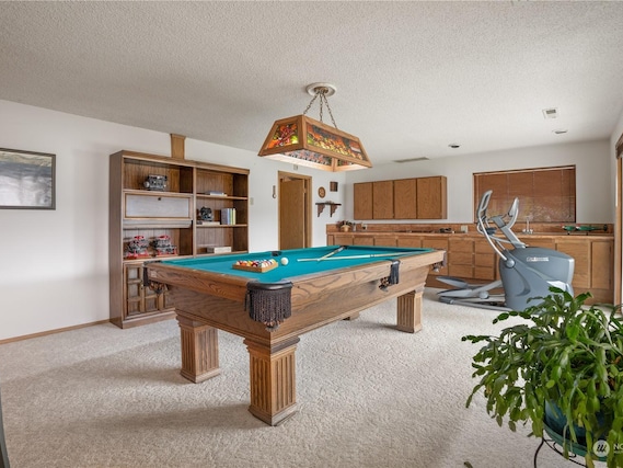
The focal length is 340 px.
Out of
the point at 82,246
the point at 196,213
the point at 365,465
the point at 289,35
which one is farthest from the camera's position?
the point at 196,213

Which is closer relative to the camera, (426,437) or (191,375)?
(426,437)

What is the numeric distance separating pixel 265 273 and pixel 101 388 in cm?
139

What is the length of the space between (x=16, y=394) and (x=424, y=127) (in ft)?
14.9

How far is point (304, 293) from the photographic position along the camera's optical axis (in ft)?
6.04

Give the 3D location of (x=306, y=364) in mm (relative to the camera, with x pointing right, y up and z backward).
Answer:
(-40, -1037, -2716)

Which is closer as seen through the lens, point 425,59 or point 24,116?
point 425,59

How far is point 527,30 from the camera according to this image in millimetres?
2067

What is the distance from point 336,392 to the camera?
88.9 inches

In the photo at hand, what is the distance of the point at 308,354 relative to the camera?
2.91m

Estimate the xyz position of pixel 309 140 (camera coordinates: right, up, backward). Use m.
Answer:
(-0.01, 0.74, -2.70)

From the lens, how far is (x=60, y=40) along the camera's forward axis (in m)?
2.24

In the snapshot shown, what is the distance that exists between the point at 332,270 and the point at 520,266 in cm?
306

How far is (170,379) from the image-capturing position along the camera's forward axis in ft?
8.15

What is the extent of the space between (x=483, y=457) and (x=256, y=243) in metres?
4.50

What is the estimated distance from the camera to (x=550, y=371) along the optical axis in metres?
0.94

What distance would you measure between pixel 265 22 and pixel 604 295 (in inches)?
208

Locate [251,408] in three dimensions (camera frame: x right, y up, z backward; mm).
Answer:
(-354, -1032, -2036)

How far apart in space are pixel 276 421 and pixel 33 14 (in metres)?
2.67

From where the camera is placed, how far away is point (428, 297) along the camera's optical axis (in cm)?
506

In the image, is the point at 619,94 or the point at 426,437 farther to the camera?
the point at 619,94

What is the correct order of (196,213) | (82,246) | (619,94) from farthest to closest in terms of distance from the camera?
(196,213) → (82,246) → (619,94)

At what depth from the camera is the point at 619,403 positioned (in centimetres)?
79
